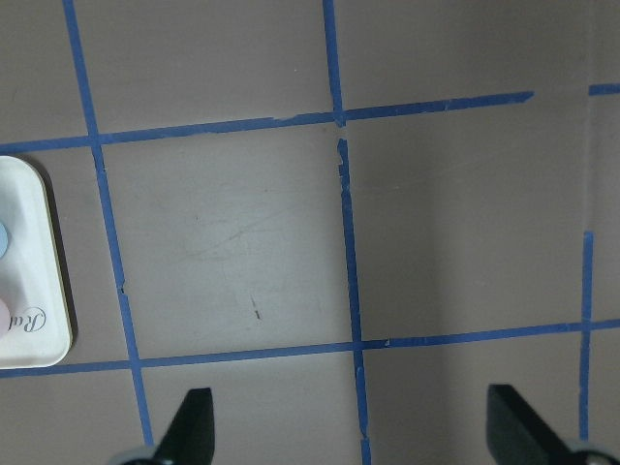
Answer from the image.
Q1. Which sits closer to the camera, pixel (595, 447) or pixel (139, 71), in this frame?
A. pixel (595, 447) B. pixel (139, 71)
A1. B

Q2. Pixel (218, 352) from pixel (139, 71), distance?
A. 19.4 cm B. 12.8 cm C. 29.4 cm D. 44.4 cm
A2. C

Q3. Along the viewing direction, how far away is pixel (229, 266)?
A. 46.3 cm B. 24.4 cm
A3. A

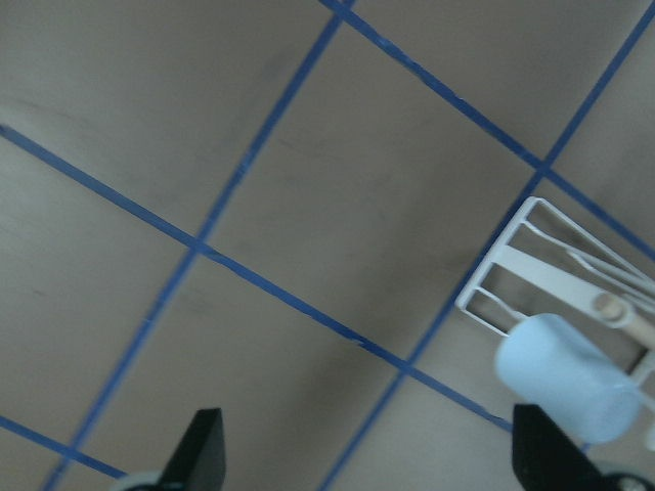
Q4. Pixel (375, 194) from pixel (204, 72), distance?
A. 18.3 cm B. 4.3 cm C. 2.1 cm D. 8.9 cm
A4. A

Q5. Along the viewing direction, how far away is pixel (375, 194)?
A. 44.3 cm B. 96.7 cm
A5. A

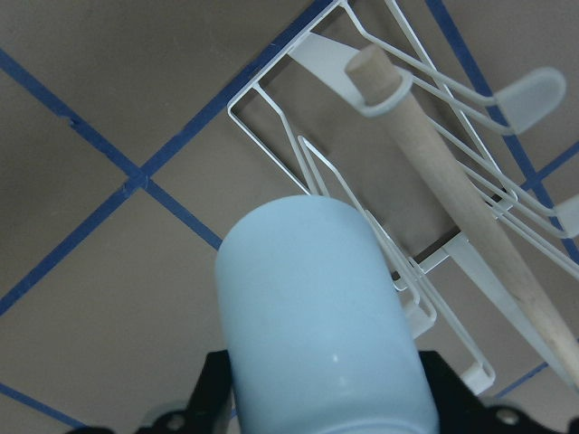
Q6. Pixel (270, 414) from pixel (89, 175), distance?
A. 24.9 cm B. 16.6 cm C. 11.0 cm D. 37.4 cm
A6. A

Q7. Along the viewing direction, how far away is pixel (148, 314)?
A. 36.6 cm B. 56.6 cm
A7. A

